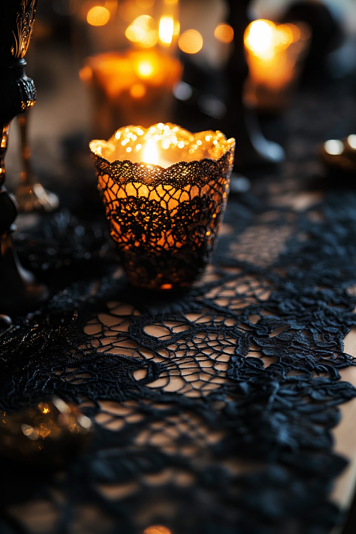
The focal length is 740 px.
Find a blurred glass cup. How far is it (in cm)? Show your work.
Location: (273, 63)
Edges: (264, 111), (281, 24)
Size in the image = √((281 - 264)² + (111 - 24)²) = 89 px
Physical size ≈ 7.0 cm
Depth = focal length × physical size / size in the image = 740 × 7.0 / 89 = 58.2 cm
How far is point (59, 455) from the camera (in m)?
0.303
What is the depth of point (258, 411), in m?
0.319
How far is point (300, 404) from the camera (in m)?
0.324
